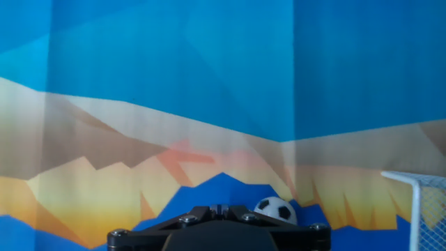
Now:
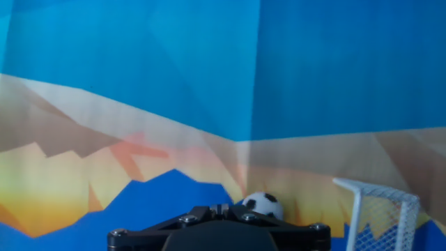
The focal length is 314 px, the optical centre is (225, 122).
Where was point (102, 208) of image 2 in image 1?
[155, 216]
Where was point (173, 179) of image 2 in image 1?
[222, 183]
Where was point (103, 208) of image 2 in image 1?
[156, 215]
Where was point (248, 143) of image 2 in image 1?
[293, 142]
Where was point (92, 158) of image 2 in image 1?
[140, 168]
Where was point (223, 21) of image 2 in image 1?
[258, 23]
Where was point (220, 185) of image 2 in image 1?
[269, 186]
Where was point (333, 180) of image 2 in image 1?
[381, 173]
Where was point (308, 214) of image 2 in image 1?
[359, 209]
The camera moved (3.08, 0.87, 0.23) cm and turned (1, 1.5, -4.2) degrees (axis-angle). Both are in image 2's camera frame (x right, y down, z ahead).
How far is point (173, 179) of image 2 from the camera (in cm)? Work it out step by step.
Match in image 1: (222, 183)
Lens distortion: small
Corrected for the turn = (222, 183) rotated by (-1, -1.5, 4.2) degrees = (209, 188)
Disparity in x = 209 - 173 = 36 px
Pixels from centre = 209 - 225 = -16 px
Depth = (focal length * move right - pixels from centre * move ahead) / disparity = (314 * 3.08 - (-16) * 0.23) / 36 = (967.12 - (-3.68)) / 36 = 970.8 / 36 = 27.0 cm
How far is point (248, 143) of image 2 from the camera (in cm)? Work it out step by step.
Match in image 1: (293, 142)
Lens distortion: small
Corrected for the turn = (293, 142) rotated by (-1, -1.5, 4.2) degrees = (283, 152)
Disparity in x = 283 - 248 = 35 px
Pixels from centre = 283 - 225 = 58 px
Depth = (focal length * move right - pixels from centre * move ahead) / disparity = (314 * 3.08 - 58 * 0.23) / 35 = (967.12 - 13.34) / 35 = 953.78 / 35 = 27.3 cm
